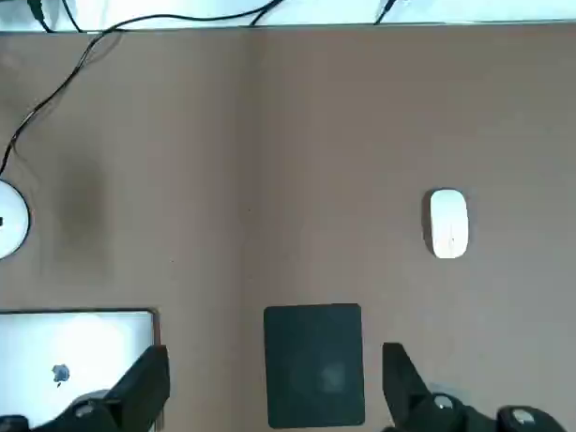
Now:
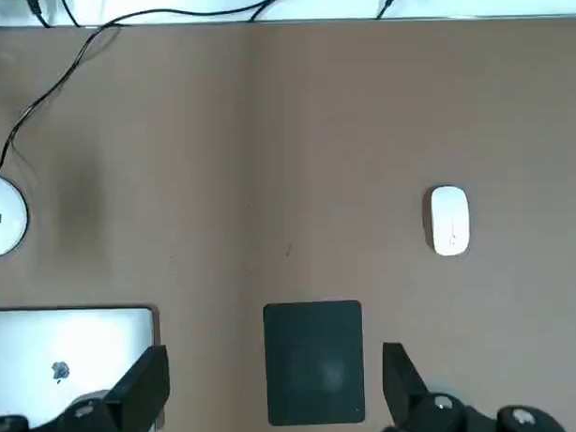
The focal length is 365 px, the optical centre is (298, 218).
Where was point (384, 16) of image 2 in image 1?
[383, 21]
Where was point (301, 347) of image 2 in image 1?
[301, 350]
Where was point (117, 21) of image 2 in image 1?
[119, 26]
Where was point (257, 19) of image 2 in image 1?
[258, 24]
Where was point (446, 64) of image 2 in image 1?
[444, 68]
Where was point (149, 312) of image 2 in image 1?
[150, 314]
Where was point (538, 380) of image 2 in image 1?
[537, 383]
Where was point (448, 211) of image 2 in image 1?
[447, 214]
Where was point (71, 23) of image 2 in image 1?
[74, 29]
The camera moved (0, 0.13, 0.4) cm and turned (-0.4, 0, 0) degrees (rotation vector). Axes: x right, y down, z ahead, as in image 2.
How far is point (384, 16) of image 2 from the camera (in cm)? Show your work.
Same point in image 1: (383, 21)
Lens distortion: small
Without the rotation = (383, 21) rotated by (0.4, 0, 0) degrees = (383, 18)
Shift in y = 18 - 16 = 2 px, too small to triangulate
Estimated depth: about 59.7 cm
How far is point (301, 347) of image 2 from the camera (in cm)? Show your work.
Same point in image 1: (301, 350)
Lens distortion: small
Without the rotation = (301, 350) rotated by (0.4, 0, 0) degrees = (301, 347)
Shift in x = 301 - 301 = 0 px, too small to triangulate
Estimated depth: about 60.4 cm
